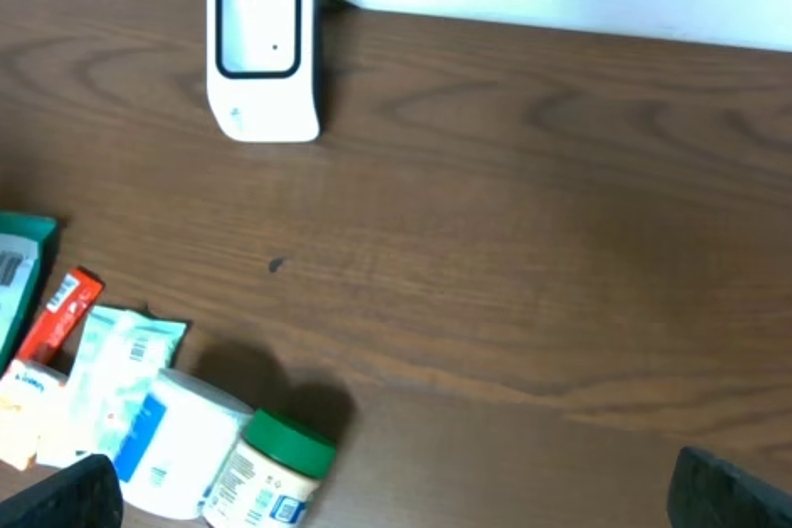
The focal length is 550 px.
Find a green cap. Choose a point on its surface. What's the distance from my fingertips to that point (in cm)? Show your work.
Where the fingertips would meet: at (383, 500), depth ~ 9.5 cm
Green cap: at (276, 436), depth ~ 37.2 cm
Ahead = object depth - fingertip depth = 37.2 - 9.5 = 27.7 cm
Right of the fingertips ~ -7.4 cm
Down from the fingertips ~ 5.8 cm
Distance = sqrt(ahead**2 + right**2 + down**2) = sqrt(27.7**2 + (-7.4)**2 + 5.8**2) = 29.3 cm
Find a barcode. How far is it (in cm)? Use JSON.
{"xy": [4, 261], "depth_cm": 47.3}
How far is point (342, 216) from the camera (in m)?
0.478
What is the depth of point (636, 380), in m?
0.424
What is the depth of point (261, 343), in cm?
45.7
